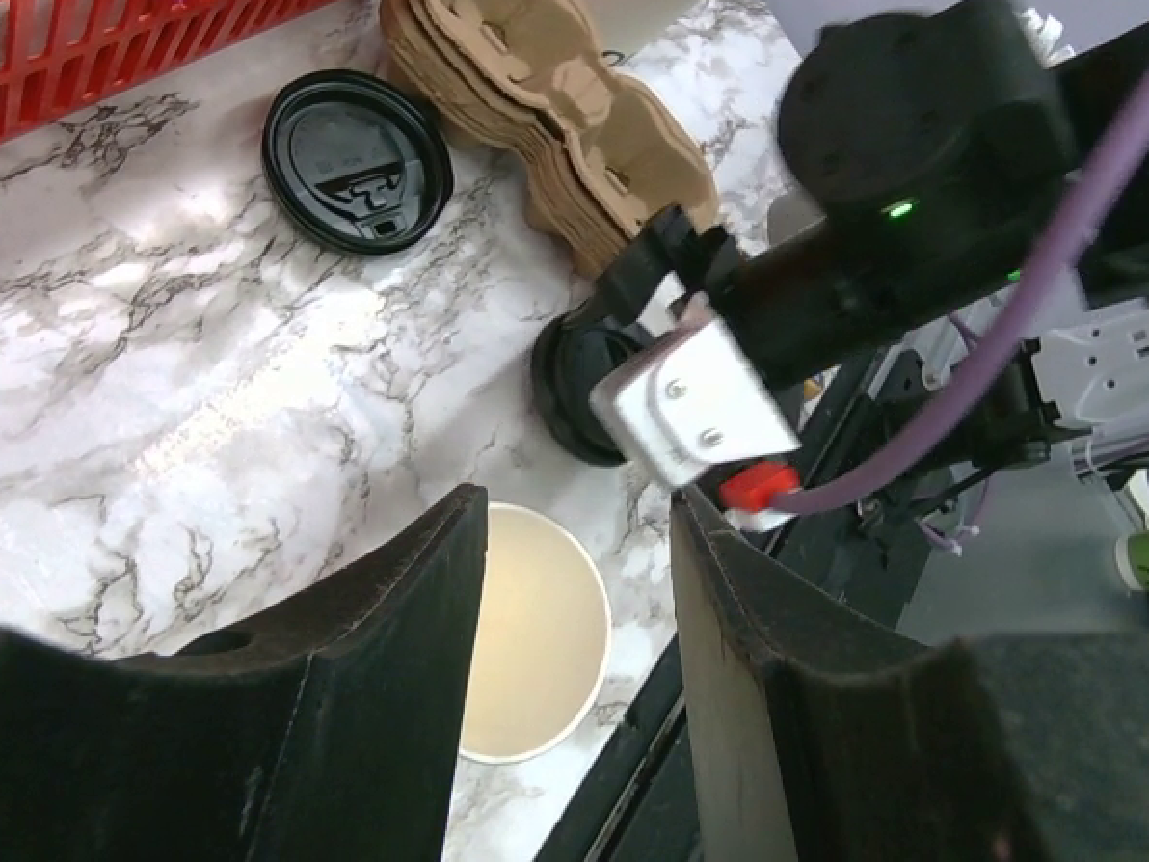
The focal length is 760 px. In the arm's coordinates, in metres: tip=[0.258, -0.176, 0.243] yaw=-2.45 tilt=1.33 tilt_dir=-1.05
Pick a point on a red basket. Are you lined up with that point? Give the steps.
Red basket: pixel (91, 14)
Going straight down, the gripper lands at: (285, 624)
Gap right in the image ~ -0.118 m
Gap up in the image ~ 0.187 m
Image right, in the arm's axes = (cos(yaw), sin(yaw)) = (cos(-2.45), sin(-2.45)) = (-0.770, -0.638)
Image up, in the arm's axes = (-sin(yaw), cos(yaw)) = (0.638, -0.770)
Move = gap right * image right + gap up * image up = -0.118 * (-0.770, -0.638) + 0.187 * (0.638, -0.770) = (0.210, -0.069) m
New position = tip + move = (0.258, -0.176) + (0.210, -0.069) = (0.468, -0.245) m
Length of the move = sqrt(0.210**2 + (-0.069)**2) = 0.221 m
Lined up (within 0.02 m)? 0.221 >= 0.02, so no
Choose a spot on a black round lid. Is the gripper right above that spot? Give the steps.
Black round lid: pixel (353, 157)
Going straight down, the gripper lands at: (285, 624)
Gap right in the image ~ -0.011 m, ignoring height (the point only appears right of the landing spot because of the viewpoint)
Gap up in the image ~ 0.226 m
Image right, in the arm's axes = (cos(yaw), sin(yaw)) = (cos(-2.45), sin(-2.45)) = (-0.770, -0.638)
Image up, in the arm's axes = (-sin(yaw), cos(yaw)) = (0.638, -0.770)
Move = gap right * image right + gap up * image up = -0.011 * (-0.770, -0.638) + 0.226 * (0.638, -0.770) = (0.153, -0.167) m
New position = tip + move = (0.258, -0.176) + (0.153, -0.167) = (0.411, -0.343) m
Length of the move = sqrt(0.153**2 + (-0.167)**2) = 0.226 m
Lined up (within 0.02 m)? 0.226 >= 0.02, so no
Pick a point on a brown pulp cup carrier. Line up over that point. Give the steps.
Brown pulp cup carrier: pixel (519, 80)
Going straight down, the gripper lands at: (285, 624)
Gap right in the image ~ 0.060 m
Gap up in the image ~ 0.284 m
Image right, in the arm's axes = (cos(yaw), sin(yaw)) = (cos(-2.45), sin(-2.45)) = (-0.770, -0.638)
Image up, in the arm's axes = (-sin(yaw), cos(yaw)) = (0.638, -0.770)
Move = gap right * image right + gap up * image up = 0.060 * (-0.770, -0.638) + 0.284 * (0.638, -0.770) = (0.135, -0.257) m
New position = tip + move = (0.258, -0.176) + (0.135, -0.257) = (0.393, -0.433) m
Length of the move = sqrt(0.135**2 + (-0.257)**2) = 0.290 m
Lined up already (within 0.02 m)? 0.290 >= 0.02, so no
